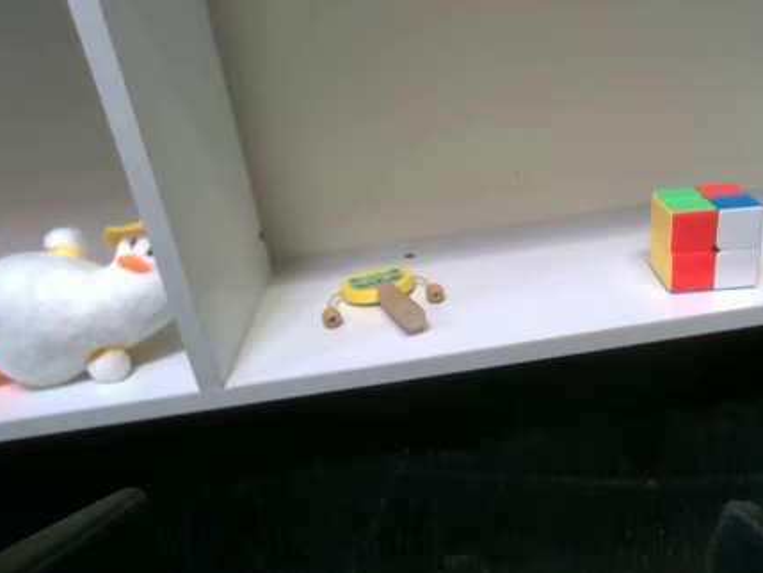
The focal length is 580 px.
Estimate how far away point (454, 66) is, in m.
0.412
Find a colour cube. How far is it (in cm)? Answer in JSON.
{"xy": [706, 239], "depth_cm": 32.6}
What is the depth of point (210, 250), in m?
0.321
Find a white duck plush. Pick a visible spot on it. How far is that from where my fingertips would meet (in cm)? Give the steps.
Where the fingertips would meet: pixel (436, 505), depth ≈ 9.9 cm
White duck plush: pixel (56, 312), depth ≈ 30.3 cm
Ahead = object depth - fingertip depth = 30.3 - 9.9 = 20.4 cm
Right of the fingertips ≈ -19.8 cm
Down from the fingertips ≈ -3.8 cm
Straight-line distance = √(ahead² + right² + down²) = √(20.4² + (-19.8)² + (-3.8)²) = 28.7 cm
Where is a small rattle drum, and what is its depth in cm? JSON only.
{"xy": [379, 292], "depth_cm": 37.1}
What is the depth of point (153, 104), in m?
0.272
